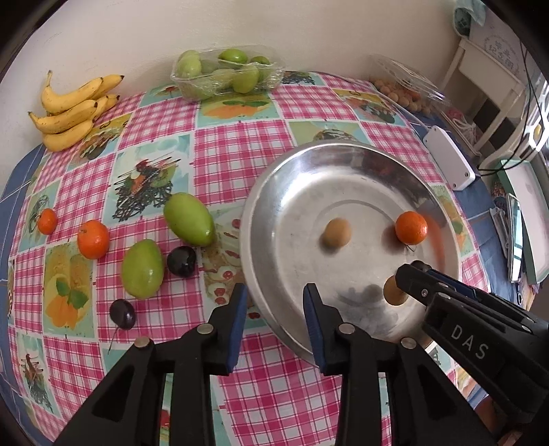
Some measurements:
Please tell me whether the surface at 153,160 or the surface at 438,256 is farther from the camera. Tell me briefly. The surface at 153,160 is further away.
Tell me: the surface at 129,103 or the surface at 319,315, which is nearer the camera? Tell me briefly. The surface at 319,315 is nearer.
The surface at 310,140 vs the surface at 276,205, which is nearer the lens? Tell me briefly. The surface at 276,205.
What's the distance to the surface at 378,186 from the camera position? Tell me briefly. I'd say 0.225m.
